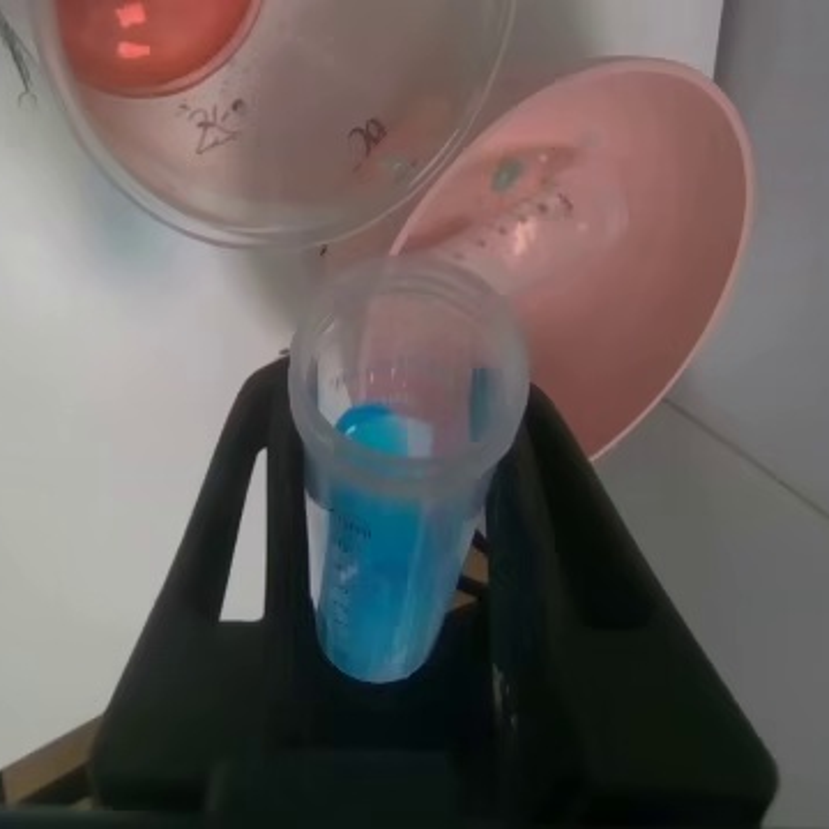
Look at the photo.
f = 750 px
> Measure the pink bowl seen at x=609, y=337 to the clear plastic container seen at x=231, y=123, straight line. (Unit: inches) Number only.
6.5
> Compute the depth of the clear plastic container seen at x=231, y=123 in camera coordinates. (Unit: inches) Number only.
8.9
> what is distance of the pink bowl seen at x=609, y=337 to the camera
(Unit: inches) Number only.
11.5
